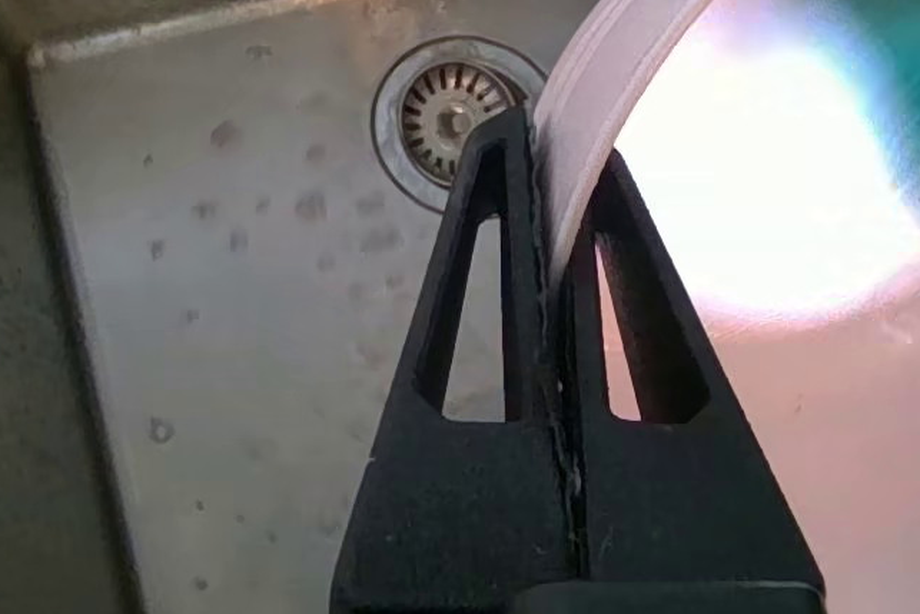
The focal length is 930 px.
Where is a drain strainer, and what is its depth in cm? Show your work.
Position in the image: (461, 76)
Endpoints: (388, 172), (495, 43)
Span in pixels = √((495 - 388)² + (172 - 43)²) = 168 px
Actual span ≈ 10.2 cm
Depth = focal length · actual span / span in pixels = 930 · 10.2 / 168 = 56.5 cm
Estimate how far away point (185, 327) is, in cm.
48.4
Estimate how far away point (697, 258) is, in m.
0.171
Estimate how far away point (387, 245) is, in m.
0.519
